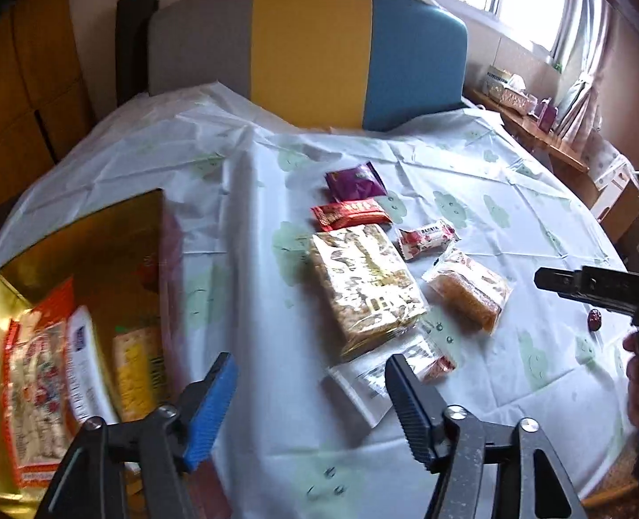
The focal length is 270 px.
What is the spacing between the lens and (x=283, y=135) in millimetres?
391

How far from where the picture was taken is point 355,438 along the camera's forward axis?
150mm

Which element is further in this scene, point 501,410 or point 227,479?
point 501,410

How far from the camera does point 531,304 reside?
0.241 metres

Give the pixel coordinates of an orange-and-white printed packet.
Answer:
(35, 396)

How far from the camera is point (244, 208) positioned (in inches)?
9.97

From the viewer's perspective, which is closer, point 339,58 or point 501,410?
point 501,410

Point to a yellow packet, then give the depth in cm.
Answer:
(135, 374), 13.7 cm

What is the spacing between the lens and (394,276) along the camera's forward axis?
0.697 ft

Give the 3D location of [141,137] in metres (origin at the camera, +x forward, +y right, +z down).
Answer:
(0.385, -0.320, -0.235)

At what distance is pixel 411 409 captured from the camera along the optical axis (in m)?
0.076

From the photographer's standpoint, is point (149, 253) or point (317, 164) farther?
point (317, 164)

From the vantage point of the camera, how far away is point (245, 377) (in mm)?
166

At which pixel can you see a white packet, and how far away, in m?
(85, 364), 0.142 m

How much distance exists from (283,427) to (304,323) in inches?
3.11

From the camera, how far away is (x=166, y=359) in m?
0.124

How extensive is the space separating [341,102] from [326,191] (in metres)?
0.665

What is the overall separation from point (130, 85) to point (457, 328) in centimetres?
118.9

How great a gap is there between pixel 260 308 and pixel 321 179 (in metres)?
0.186

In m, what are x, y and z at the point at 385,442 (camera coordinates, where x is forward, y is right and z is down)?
(0.149, 0.046, 0.122)
